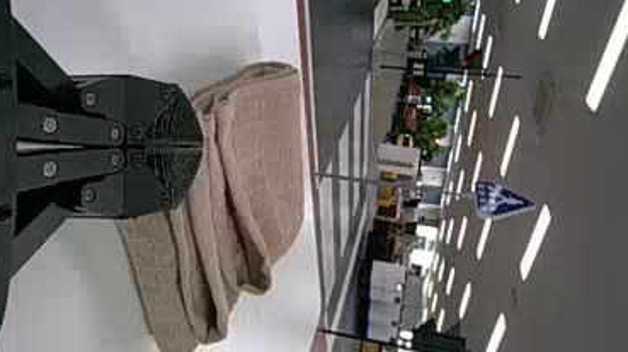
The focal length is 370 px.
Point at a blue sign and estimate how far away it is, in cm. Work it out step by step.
Position in the image: (501, 203)
Endpoints: (475, 199), (530, 199)
Size in pixels = 530 - 475 = 55 px
Actual size: about 46.9 cm
Depth = focal length * actual size / size in pixels = 370 * 46.9 / 55 = 315.5 cm
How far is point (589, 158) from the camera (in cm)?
374.4
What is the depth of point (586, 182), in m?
3.736
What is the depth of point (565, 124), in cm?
446.4
